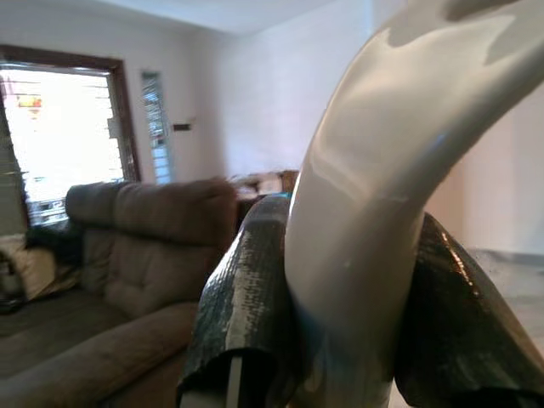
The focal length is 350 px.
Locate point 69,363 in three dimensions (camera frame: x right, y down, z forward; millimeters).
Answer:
(-497, 399, 846)

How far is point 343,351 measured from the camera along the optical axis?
5.9cm

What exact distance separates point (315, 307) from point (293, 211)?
0.054 feet

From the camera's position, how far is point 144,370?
0.873m

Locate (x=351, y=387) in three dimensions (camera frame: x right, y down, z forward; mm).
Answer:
(14, 33, 61)

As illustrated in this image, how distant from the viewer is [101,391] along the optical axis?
2.632 feet

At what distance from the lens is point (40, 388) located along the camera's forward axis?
77.8 cm

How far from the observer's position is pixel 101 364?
2.740ft

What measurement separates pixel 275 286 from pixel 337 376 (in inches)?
0.80

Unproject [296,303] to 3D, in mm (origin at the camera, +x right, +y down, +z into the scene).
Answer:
(4, 17, 57)

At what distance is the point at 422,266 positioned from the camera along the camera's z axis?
0.062 meters

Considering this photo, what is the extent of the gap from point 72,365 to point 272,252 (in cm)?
99.4

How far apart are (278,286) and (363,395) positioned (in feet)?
0.091

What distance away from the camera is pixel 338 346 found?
0.192ft

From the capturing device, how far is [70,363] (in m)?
0.844

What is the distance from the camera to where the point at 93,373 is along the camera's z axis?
2.666 feet
